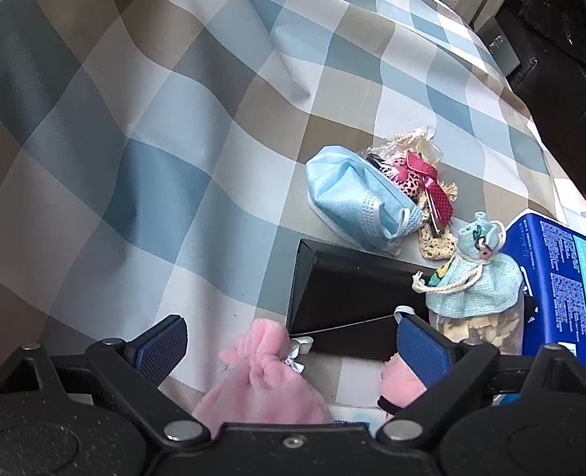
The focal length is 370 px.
the black box seen at (341, 298) depth estimate - 19.9 cm
the point at (536, 163) z distance from camera - 38.2 cm
camera-to-ribboned packet seen at (416, 168) distance - 28.0 cm
camera depth of the pink fluffy pouch seen at (262, 388) - 16.2 cm
depth at the blue face mask seen at (356, 198) - 20.5 cm
far object the point at (556, 172) vs the point at (389, 397) - The point at (556, 172)
the point at (350, 232) distance to camera - 23.4 cm
camera depth of the point at (326, 289) - 19.6 cm
